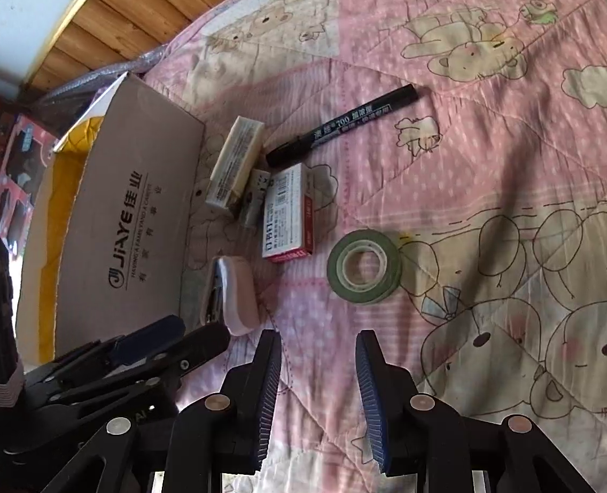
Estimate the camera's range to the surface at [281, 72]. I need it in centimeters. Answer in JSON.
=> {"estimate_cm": 31.8}
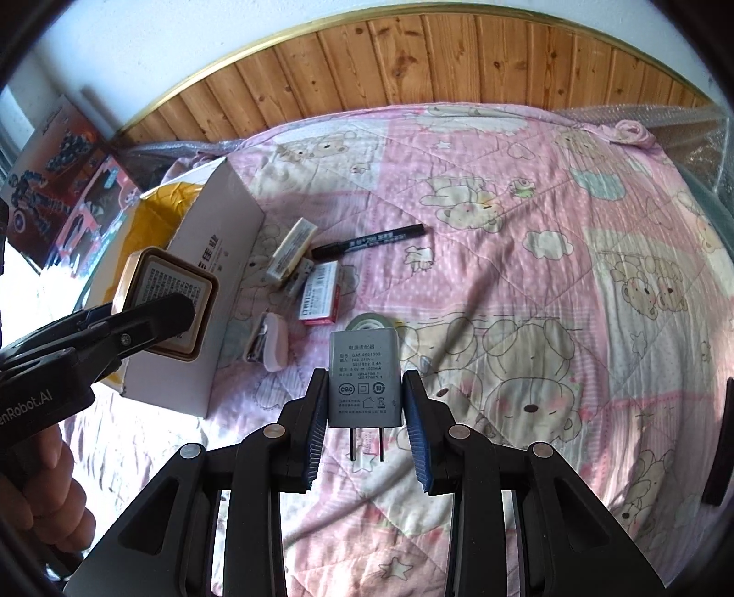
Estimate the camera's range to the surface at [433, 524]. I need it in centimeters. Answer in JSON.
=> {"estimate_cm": 18.1}
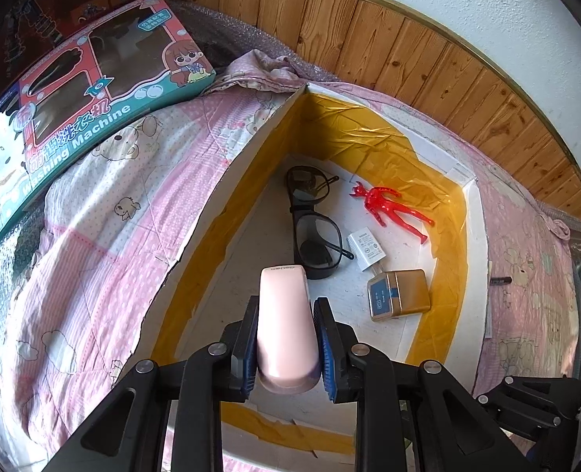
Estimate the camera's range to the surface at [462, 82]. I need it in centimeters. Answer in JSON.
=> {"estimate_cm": 32.7}
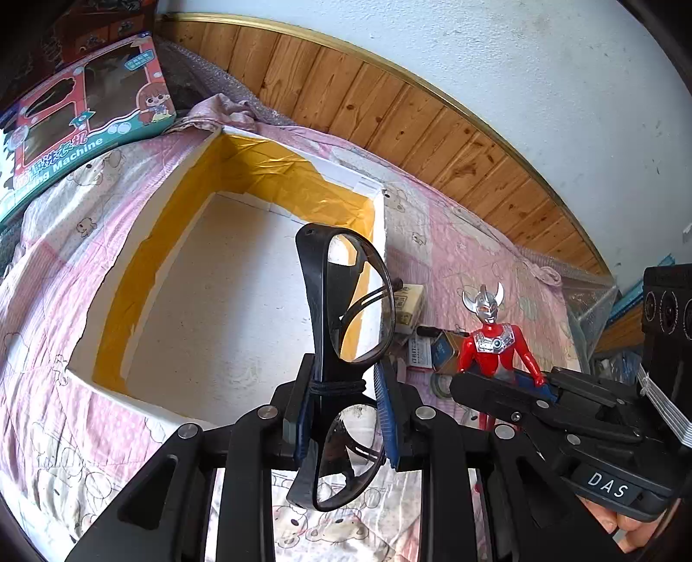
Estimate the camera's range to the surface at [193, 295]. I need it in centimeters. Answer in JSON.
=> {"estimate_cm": 27.5}
